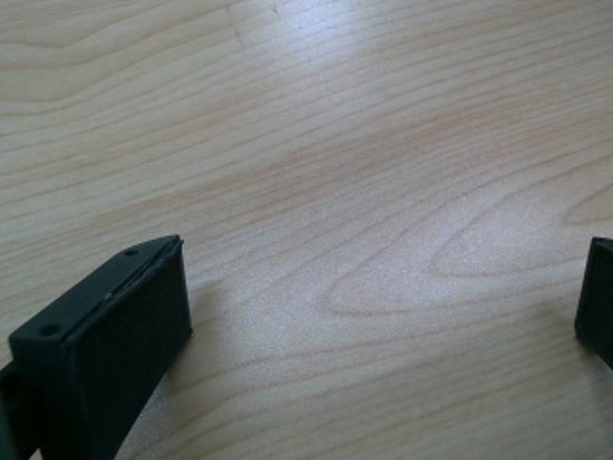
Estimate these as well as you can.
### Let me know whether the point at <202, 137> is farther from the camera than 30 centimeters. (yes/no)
no

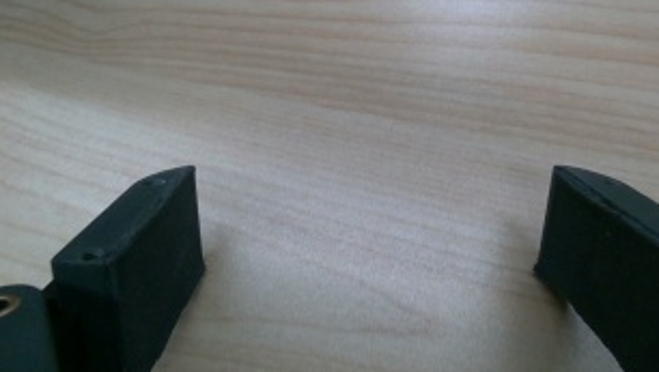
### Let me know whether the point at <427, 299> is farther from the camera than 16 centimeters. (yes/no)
no

